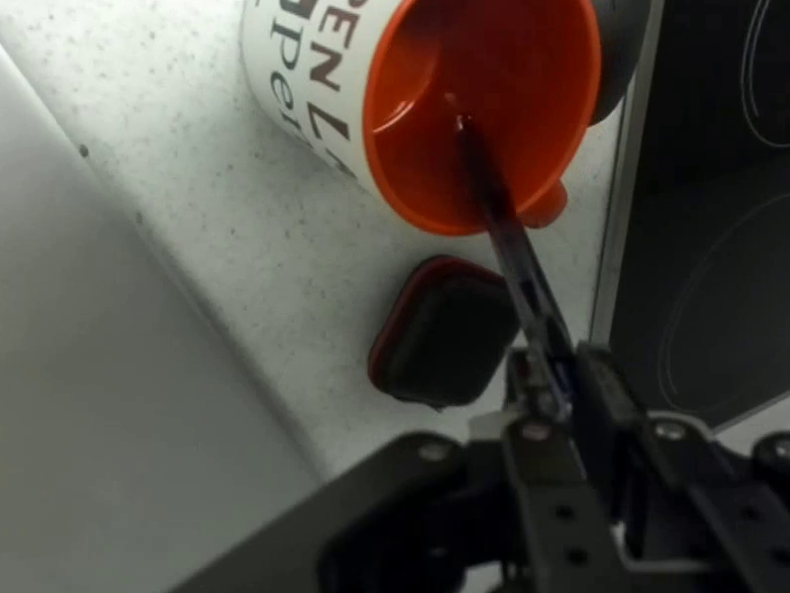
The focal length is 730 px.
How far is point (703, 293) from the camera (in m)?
0.481
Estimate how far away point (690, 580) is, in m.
0.094
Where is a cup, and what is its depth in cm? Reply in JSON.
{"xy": [441, 55], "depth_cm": 27.3}
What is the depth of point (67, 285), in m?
0.246
